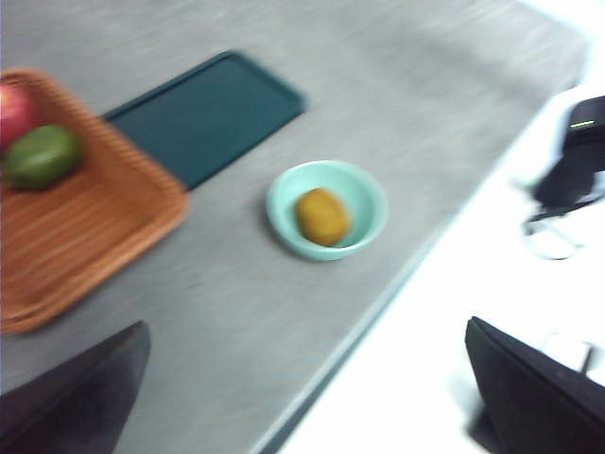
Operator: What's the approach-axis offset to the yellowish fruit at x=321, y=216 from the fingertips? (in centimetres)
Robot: That'd be 33 cm.
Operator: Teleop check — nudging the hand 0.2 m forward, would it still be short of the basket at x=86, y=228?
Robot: Yes.
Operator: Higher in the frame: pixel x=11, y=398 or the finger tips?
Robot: In the frame, the finger tips appear higher than pixel x=11, y=398.
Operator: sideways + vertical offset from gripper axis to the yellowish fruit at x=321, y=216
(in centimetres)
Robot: The gripper should go 1 cm right and 8 cm down.
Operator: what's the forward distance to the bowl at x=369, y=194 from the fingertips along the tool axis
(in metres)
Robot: Looks like 0.37 m.
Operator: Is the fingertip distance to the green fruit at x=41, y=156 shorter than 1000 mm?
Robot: Yes.
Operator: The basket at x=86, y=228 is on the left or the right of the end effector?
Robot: The basket at x=86, y=228? left.
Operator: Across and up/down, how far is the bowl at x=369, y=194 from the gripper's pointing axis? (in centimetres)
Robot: The sideways and vertical offset from the gripper's axis to the bowl at x=369, y=194 is 7 cm right and 7 cm down.
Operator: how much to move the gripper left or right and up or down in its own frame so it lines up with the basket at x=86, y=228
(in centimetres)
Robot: The alignment correction needed for the basket at x=86, y=228 in the gripper's own frame is 23 cm left and 9 cm down.
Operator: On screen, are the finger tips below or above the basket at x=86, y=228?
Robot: The finger tips appear below the basket at x=86, y=228 in the picture.
